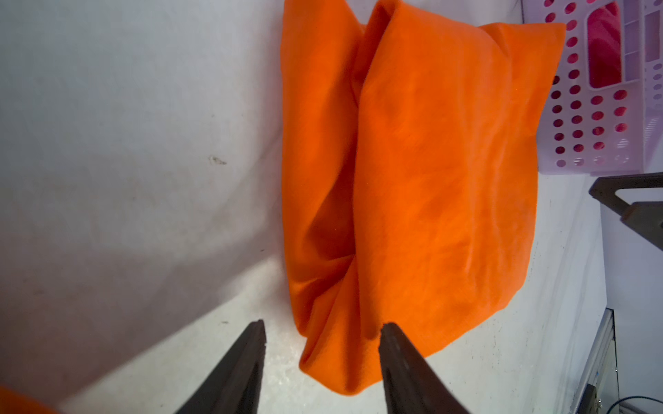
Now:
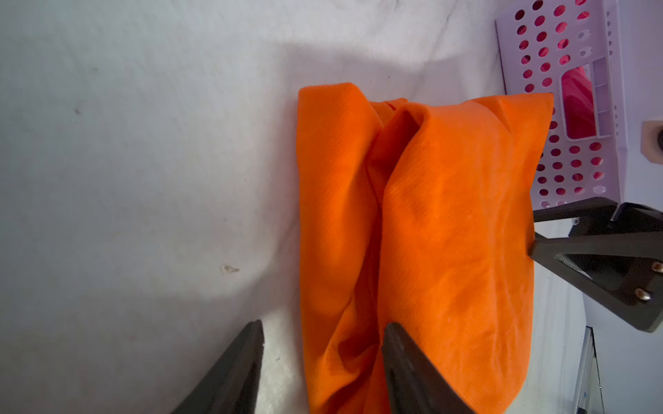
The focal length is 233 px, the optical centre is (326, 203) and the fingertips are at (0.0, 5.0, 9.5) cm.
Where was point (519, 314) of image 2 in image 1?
[508, 247]
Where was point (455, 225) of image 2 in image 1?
[429, 129]
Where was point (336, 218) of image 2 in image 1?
[313, 115]
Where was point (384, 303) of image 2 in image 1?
[355, 199]
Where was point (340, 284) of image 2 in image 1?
[315, 180]
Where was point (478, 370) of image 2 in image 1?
[450, 277]
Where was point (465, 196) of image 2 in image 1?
[439, 98]
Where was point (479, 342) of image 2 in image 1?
[453, 251]
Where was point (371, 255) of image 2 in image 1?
[350, 160]
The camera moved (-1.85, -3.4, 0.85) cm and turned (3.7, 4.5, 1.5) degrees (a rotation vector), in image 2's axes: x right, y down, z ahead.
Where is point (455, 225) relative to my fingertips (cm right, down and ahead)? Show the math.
In image 1: (429, 129)
Lens distortion: small
Corrected for the turn = (429, 129) rotated by (-3.7, -4.5, -1.5) degrees = (405, 145)
Parallax in y = 145 - 225 = -80 px
Pixels from centre = 145 - 203 = -58 px
Depth = (focal length * move down - pixels from centre * move ahead) / parallax = (233 * (-3.4) - (-58) * 0.85) / (-80) = (-792.2 - (-49.3)) / (-80) = -742.9 / (-80) = 9.3 cm
Right of the camera = (x - centre x) * depth / focal length = (455 - 326) * 9.3 / 233 = 5.1 cm
Down from the camera = (y - centre y) * depth / focal length = (225 - 203) * 9.3 / 233 = 0.9 cm
From the fingertips = (right, down, depth) - fingertips = (5.1, 0.9, 9.3) - (0.0, 5.0, 9.5) = (5.1, -4.1, -0.2) cm
Between the fingers? no
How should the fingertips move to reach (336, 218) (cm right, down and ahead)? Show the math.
In image 1: (313, 115)
Lens distortion: small
Corrected for the turn = (313, 115) rotated by (-3.7, -4.5, -1.5) degrees = (293, 132)
Parallax in y = 132 - 218 = -86 px
Pixels from centre = 132 - 203 = -71 px
Depth = (focal length * move down - pixels from centre * move ahead) / parallax = (233 * (-3.4) - (-71) * 0.85) / (-86) = (-792.2 - (-60.35)) / (-86) = -731.85 / (-86) = 8.5 cm
Right of the camera = (x - centre x) * depth / focal length = (336 - 326) * 8.5 / 233 = 0.4 cm
Down from the camera = (y - centre y) * depth / focal length = (218 - 203) * 8.5 / 233 = 0.5 cm
From the fingertips = (right, down, depth) - fingertips = (0.4, 0.5, 8.5) - (0.0, 5.0, 9.5) = (0.4, -4.5, -1.0) cm
Between the fingers? no
